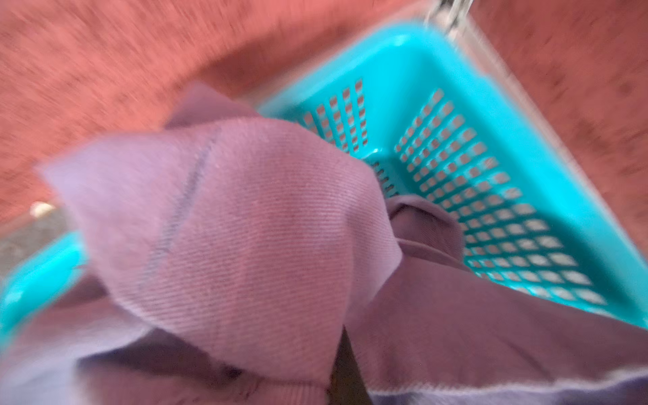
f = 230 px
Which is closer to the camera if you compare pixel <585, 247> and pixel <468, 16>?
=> Pixel <585, 247>
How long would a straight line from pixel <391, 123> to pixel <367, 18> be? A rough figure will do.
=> Approx. 137 millimeters
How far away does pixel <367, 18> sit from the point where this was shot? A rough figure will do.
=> Approx. 281 millimeters
